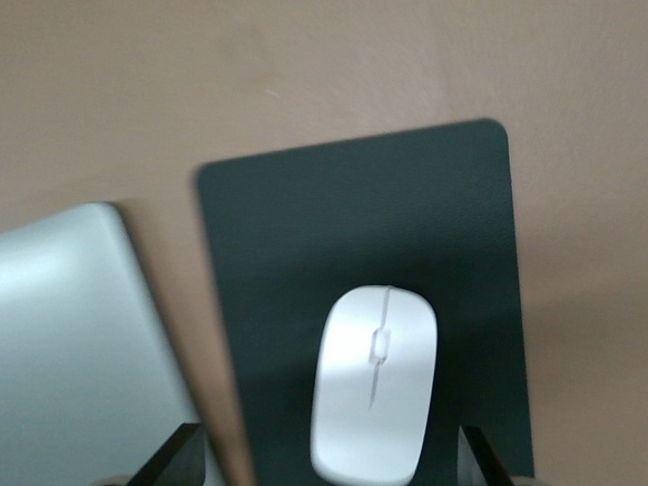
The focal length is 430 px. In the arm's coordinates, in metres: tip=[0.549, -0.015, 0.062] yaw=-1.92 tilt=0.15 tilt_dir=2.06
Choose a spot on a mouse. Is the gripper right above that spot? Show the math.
Mouse: pixel (380, 337)
Spot straight below the gripper: (352, 366)
Error right in the image ≈ 0.014 m
Error up in the image ≈ 0.016 m
Image right, in the arm's axes = (cos(yaw), sin(yaw)) = (cos(-1.92), sin(-1.92)) = (-0.342, -0.940)
Image up, in the arm's axes = (-sin(yaw), cos(yaw)) = (0.940, -0.342)
Move = error right * image right + error up * image up = 0.014 * (-0.342, -0.940) + 0.016 * (0.940, -0.342) = (0.010, -0.019) m
New position = tip + move = (0.549, -0.015) + (0.010, -0.019) = (0.559, -0.034) m
Distance to move = sqrt(0.010^2 + (-0.019)^2) = 0.021 m
Lined up (within 0.02 m)? 0.021 >= 0.02, so no
